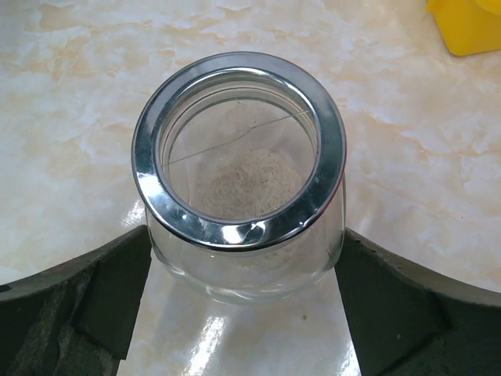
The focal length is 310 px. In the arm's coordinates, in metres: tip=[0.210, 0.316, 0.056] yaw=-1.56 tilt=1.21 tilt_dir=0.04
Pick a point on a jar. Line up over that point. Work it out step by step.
Jar: at (274, 247)
Going straight down, the gripper lands at: (249, 246)
Offset right in the image ≈ 0.015 m
Offset up in the image ≈ -0.016 m
Image right, in the arm's axes = (cos(yaw), sin(yaw)) = (cos(-1.56), sin(-1.56)) = (0.011, -1.000)
Image up, in the arm's axes = (-sin(yaw), cos(yaw)) = (1.000, 0.011)
Move = offset right × image right + offset up × image up = 0.015 × (0.011, -1.000) + (-0.016) × (1.000, 0.011) = (-0.016, -0.015) m
Target = tip + move = (0.210, 0.316) + (-0.016, -0.015) = (0.194, 0.301) m
Distance to move = √((-0.016)² + (-0.015)²) = 0.022 m
Lined up already (within 0.02 m)? 0.022 ≥ 0.02, so no
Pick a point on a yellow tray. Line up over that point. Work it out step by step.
Yellow tray: at (468, 23)
Going straight down, the gripper lands at: (249, 246)
Offset right in the image ≈ 0.140 m
Offset up in the image ≈ 0.131 m
Image right, in the arm's axes = (cos(yaw), sin(yaw)) = (cos(-1.56), sin(-1.56)) = (0.011, -1.000)
Image up, in the arm's axes = (-sin(yaw), cos(yaw)) = (1.000, 0.011)
Move = offset right × image right + offset up × image up = 0.140 × (0.011, -1.000) + 0.131 × (1.000, 0.011) = (0.133, -0.139) m
Target = tip + move = (0.210, 0.316) + (0.133, -0.139) = (0.343, 0.177) m
Distance to move = √(0.133² + (-0.139)²) = 0.192 m
Lined up already (within 0.02 m)? 0.192 ≥ 0.02, so no
